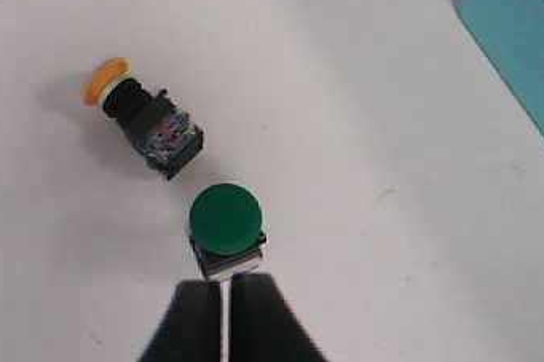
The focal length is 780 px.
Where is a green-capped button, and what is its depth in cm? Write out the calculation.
Pixel: (225, 216)
Edges: (190, 219), (260, 219)
Apparent span = 260 - 190 = 70 px
Actual span ≈ 3.7 cm
Depth = focal length · actual span / apparent span = 780 · 3.7 / 70 = 41.2 cm
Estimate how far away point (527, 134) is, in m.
0.51
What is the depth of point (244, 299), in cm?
10.3
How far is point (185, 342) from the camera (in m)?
0.09
